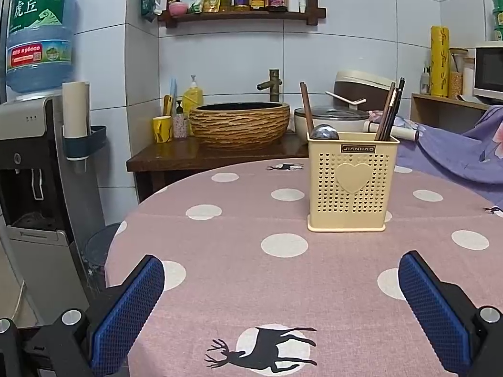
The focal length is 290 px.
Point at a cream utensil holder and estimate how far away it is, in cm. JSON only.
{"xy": [352, 182], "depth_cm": 44.9}
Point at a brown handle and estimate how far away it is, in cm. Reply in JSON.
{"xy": [307, 108], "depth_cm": 48.4}
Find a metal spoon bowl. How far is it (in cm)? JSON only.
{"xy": [324, 132], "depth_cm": 45.9}
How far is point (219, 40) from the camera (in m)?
1.257
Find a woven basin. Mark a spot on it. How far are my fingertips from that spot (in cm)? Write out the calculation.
Where the fingertips would meet: pixel (281, 247), depth ≈ 13.1 cm
Woven basin: pixel (240, 125), depth ≈ 95.4 cm
Forward = object depth − fingertip depth = 95.4 − 13.1 = 82.3 cm
Right of the fingertips ≈ -13.8 cm
Down from the fingertips ≈ -18.7 cm
Total distance = √(forward² + right² + down²) = √(82.3² + (-13.8)² + (-18.7)²) = 85.5 cm
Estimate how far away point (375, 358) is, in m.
0.231
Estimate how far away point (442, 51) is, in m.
1.196
